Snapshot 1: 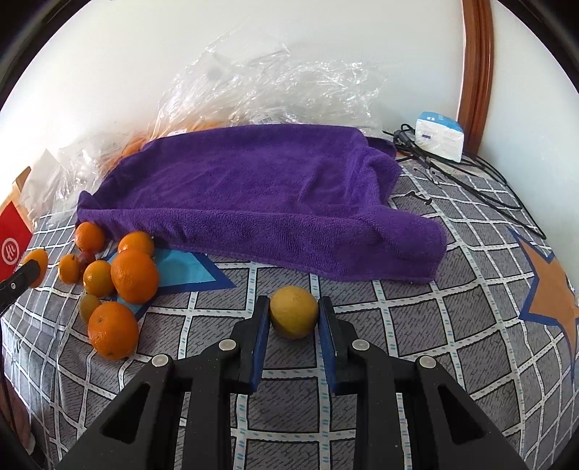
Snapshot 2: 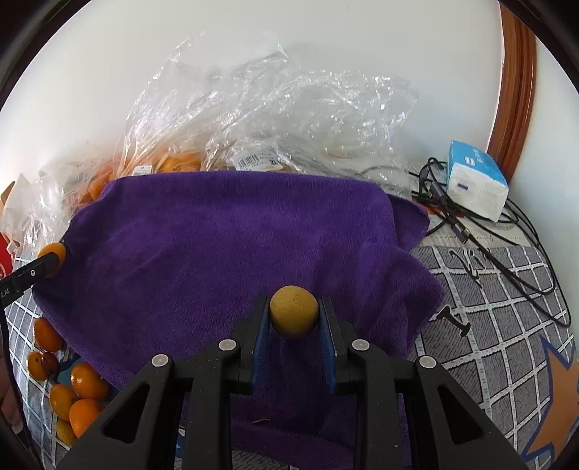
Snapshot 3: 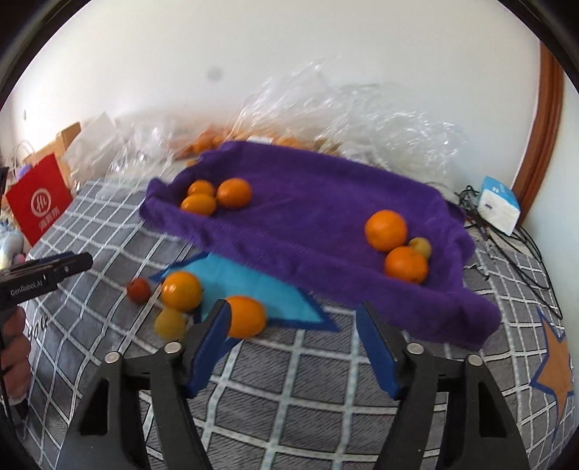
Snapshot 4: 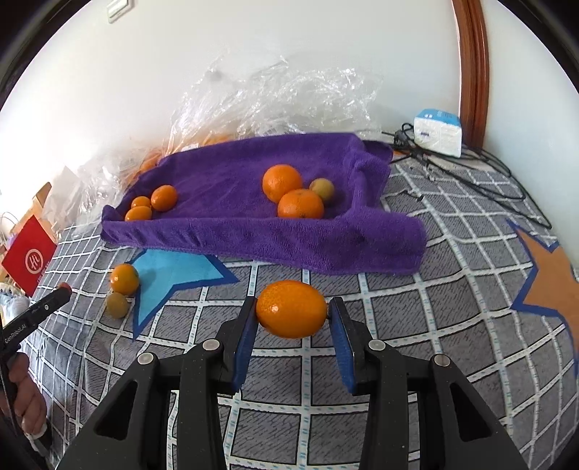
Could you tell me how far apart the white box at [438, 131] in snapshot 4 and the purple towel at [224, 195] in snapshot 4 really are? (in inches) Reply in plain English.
distance from the white box at [438, 131] in snapshot 4 to the purple towel at [224, 195] in snapshot 4 is roughly 14 inches

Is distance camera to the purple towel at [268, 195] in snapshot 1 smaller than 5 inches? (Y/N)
N.

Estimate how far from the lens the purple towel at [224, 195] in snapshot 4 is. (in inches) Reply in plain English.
The distance from the camera to the purple towel at [224, 195] in snapshot 4 is 11 inches.

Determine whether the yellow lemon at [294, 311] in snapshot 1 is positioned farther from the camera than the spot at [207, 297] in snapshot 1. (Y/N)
N.

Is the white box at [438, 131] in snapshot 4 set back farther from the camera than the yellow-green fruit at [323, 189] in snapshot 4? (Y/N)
Y.

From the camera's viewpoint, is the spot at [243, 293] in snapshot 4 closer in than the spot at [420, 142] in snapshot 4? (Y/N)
Y.

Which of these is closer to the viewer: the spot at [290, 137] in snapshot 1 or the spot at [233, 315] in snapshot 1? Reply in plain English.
Looking at the spot at [290, 137] in snapshot 1 and the spot at [233, 315] in snapshot 1, what sits nearer the lens is the spot at [233, 315] in snapshot 1.

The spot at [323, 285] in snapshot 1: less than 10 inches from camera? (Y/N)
Y.

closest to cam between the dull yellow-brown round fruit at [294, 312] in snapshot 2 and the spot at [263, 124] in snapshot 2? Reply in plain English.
For the dull yellow-brown round fruit at [294, 312] in snapshot 2 versus the spot at [263, 124] in snapshot 2, closer to the camera is the dull yellow-brown round fruit at [294, 312] in snapshot 2.

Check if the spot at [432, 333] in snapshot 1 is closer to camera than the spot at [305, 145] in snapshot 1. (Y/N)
Y.

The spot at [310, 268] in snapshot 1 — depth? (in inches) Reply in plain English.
The spot at [310, 268] in snapshot 1 appears at a camera distance of 6 inches.

